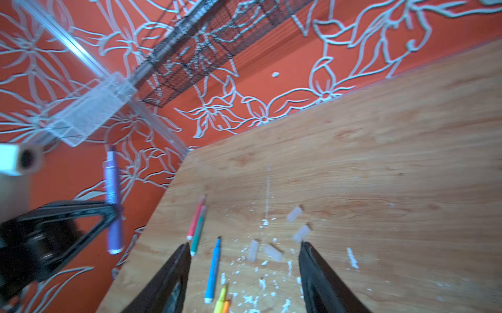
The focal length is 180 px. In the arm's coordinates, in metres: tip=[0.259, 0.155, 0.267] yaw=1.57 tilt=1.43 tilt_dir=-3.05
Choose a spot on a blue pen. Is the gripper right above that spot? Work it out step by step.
Blue pen: pixel (213, 268)
Where the gripper would land: below the picture
Offset right in the picture ≈ -0.246 m
Offset up in the picture ≈ 0.125 m
Picture right, in the arm's axes = (cos(yaw), sin(yaw)) = (cos(1.57), sin(1.57)) = (0.001, 1.000)
Picture up, in the arm's axes = (-sin(yaw), cos(yaw)) = (-1.000, 0.001)
Move = offset right * picture right + offset up * picture up = -0.246 * (0.001, 1.000) + 0.125 * (-1.000, 0.001) = (-0.125, -0.246) m
Target = tip + move = (0.259, 0.155) + (-0.125, -0.246) = (0.134, -0.091) m
Length of the move = sqrt((-0.125)^2 + (-0.246)^2) = 0.276 m
Lined up (within 0.02 m)? 0.276 >= 0.02, so no
